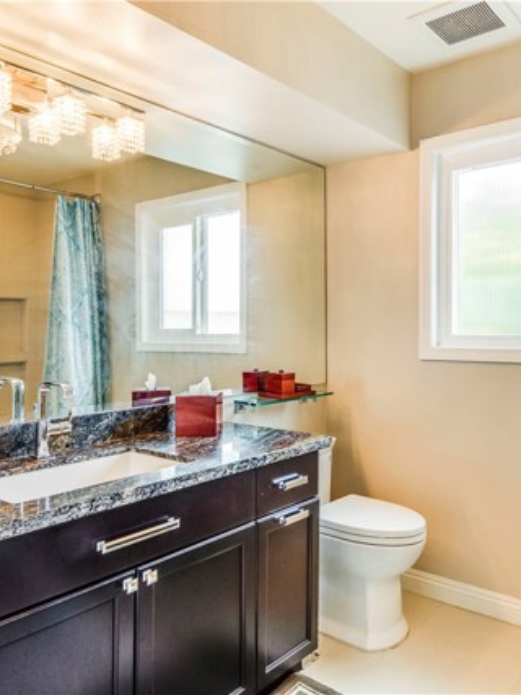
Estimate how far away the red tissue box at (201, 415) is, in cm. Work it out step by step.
Opposite edges: (174, 415), (221, 415)
Physical size ≈ 17.8 cm
Apparent size = 221 − 174 = 47 px
Focal length ≈ 540 px
Distance from the camera = focal length × physical size ÷ apparent size = 540 × 17.8 ÷ 47 = 204.5 cm
